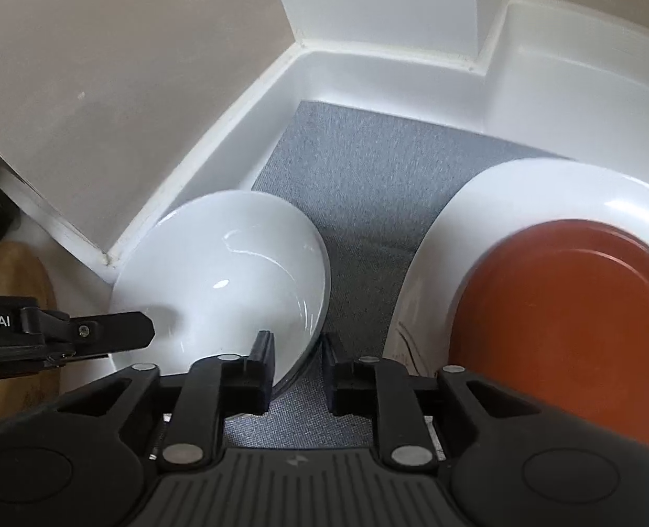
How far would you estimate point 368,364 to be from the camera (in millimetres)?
100

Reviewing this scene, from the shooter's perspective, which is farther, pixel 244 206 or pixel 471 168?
pixel 471 168

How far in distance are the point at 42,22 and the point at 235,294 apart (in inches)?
6.69

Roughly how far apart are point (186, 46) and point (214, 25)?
0.027m

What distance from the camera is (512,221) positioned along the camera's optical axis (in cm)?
19.2

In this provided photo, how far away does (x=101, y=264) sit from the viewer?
215 mm

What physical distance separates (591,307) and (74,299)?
1.183ft

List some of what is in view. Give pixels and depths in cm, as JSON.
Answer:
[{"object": "brown plate", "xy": [583, 343], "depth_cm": 16.6}, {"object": "grey mat", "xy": [363, 170], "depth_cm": 25.8}, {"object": "larger white plate", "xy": [509, 196], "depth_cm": 19.4}]

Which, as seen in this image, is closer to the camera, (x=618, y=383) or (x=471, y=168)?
(x=618, y=383)

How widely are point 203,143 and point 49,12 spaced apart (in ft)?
0.451

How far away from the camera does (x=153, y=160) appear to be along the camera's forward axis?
22.0 centimetres

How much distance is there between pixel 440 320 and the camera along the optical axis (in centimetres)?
17.6

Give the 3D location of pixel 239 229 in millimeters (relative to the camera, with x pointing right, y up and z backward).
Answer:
(-40, 16, -181)

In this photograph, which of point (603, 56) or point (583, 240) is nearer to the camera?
point (583, 240)

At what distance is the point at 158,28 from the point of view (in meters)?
0.182

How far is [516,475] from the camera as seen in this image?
0.050 m

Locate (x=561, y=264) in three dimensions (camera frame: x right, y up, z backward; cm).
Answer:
(12.8, -0.1, -18.4)

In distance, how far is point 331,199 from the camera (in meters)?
0.252
